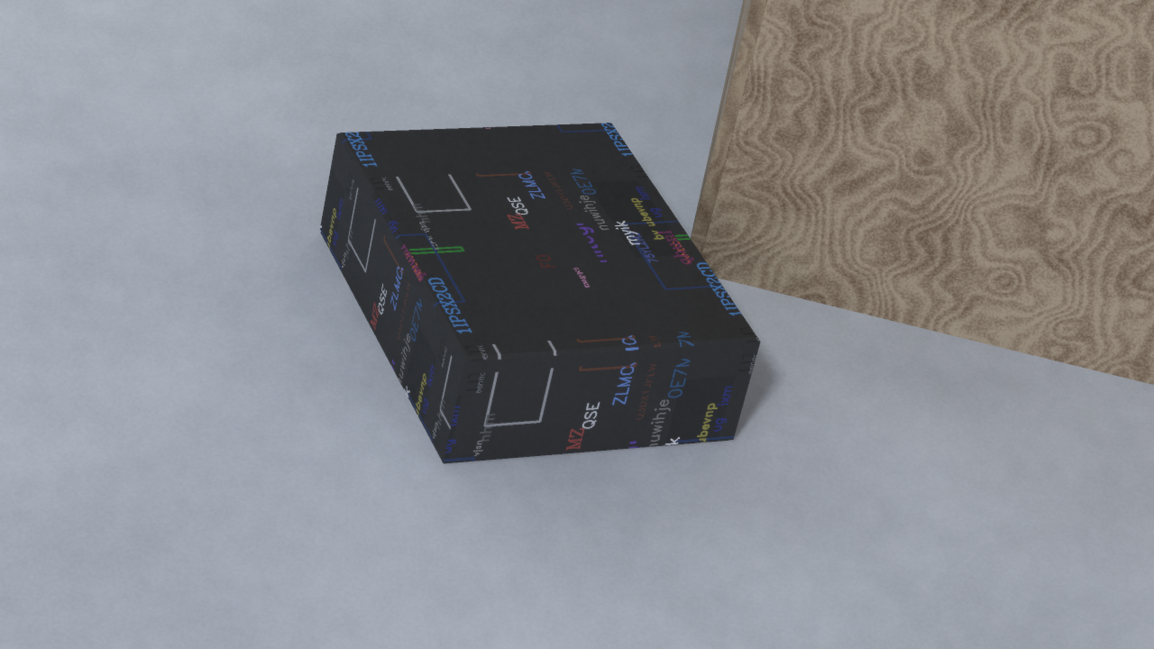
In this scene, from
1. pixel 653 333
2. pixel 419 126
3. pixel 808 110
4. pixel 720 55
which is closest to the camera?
pixel 653 333

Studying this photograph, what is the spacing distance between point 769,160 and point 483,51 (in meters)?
0.120

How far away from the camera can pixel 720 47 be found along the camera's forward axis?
883mm

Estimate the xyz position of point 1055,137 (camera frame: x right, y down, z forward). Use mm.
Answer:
(113, -44, 751)

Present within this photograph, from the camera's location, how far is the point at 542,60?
857mm

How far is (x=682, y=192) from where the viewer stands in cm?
81.6

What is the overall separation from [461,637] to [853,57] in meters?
0.181

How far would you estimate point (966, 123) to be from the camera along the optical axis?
752 mm

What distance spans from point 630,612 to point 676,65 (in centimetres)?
23.8

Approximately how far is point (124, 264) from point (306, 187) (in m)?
0.060

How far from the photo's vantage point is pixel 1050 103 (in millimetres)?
746

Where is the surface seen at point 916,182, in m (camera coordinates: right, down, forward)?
(0.081, -0.034, 0.763)

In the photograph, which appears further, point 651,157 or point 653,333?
point 651,157

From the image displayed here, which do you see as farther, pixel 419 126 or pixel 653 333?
pixel 419 126

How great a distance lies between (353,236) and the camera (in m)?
0.745

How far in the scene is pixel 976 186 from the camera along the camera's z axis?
761mm

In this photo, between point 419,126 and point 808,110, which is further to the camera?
point 419,126

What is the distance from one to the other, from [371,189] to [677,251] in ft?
0.236

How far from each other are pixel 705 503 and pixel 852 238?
97mm

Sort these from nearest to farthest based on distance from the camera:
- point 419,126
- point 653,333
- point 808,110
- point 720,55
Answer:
1. point 653,333
2. point 808,110
3. point 419,126
4. point 720,55

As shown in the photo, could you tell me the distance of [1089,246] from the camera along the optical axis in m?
0.766

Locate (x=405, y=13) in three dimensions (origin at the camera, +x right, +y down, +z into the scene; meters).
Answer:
(-0.047, -0.084, 0.864)

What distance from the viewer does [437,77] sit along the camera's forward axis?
839 mm
